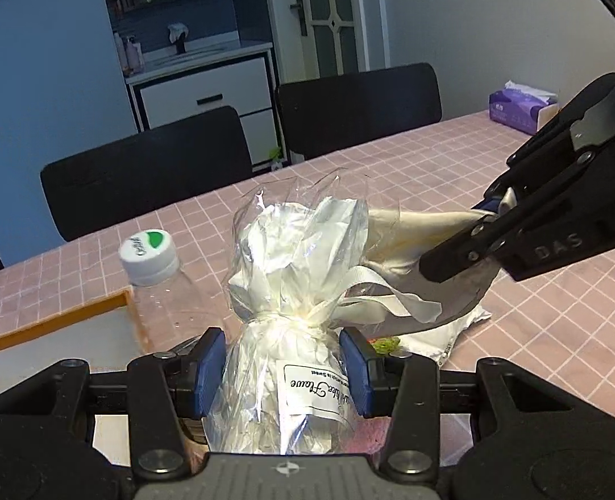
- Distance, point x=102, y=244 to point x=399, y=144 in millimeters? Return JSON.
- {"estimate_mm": 595}
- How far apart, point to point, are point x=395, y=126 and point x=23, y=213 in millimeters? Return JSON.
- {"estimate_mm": 1743}
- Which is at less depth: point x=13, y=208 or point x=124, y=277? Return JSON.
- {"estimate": "point x=124, y=277"}
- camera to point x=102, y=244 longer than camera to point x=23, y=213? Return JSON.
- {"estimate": false}
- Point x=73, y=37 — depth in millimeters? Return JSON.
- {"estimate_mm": 1462}
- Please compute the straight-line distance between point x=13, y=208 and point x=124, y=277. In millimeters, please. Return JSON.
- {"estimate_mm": 1598}
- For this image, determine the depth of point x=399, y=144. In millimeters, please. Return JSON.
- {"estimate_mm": 834}
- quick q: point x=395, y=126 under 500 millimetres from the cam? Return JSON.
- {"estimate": false}
